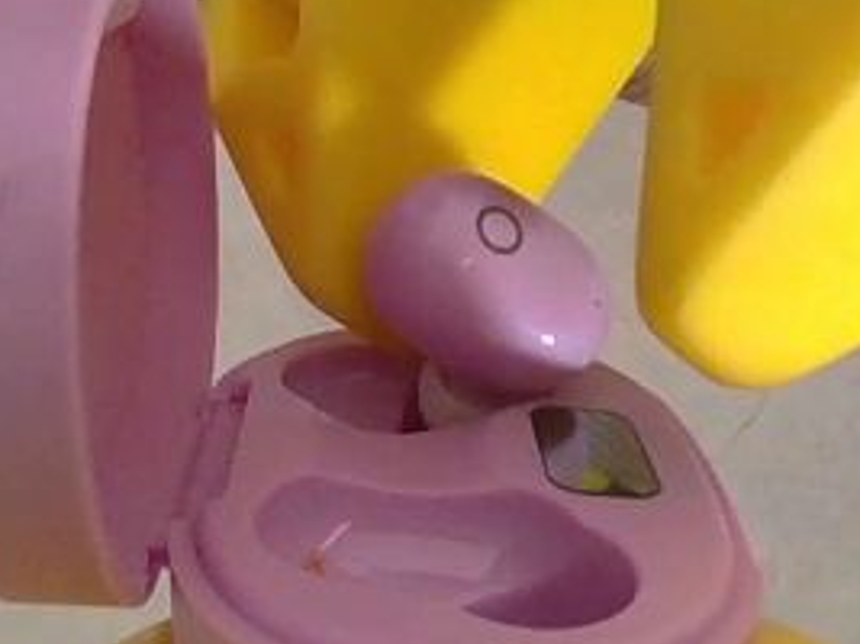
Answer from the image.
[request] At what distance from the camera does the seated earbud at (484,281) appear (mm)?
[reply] 96 mm
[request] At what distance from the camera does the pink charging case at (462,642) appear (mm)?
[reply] 70 mm
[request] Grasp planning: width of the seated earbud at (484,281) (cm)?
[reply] 1.6 cm
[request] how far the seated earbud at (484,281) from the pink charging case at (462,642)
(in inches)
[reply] 1.3 in
